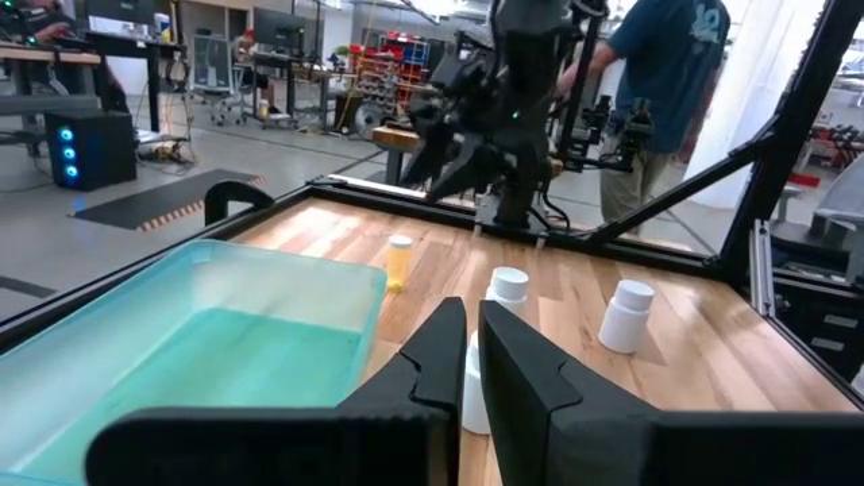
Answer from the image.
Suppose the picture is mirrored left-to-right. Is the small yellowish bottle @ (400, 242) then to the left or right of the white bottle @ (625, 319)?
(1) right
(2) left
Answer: 1
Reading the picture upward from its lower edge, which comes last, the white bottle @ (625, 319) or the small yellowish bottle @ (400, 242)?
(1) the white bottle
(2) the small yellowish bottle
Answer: 2
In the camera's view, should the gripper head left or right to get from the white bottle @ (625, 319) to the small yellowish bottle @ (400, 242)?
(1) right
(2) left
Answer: 2
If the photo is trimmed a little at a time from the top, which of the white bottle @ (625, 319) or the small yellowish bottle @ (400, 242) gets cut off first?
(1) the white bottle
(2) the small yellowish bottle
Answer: 2
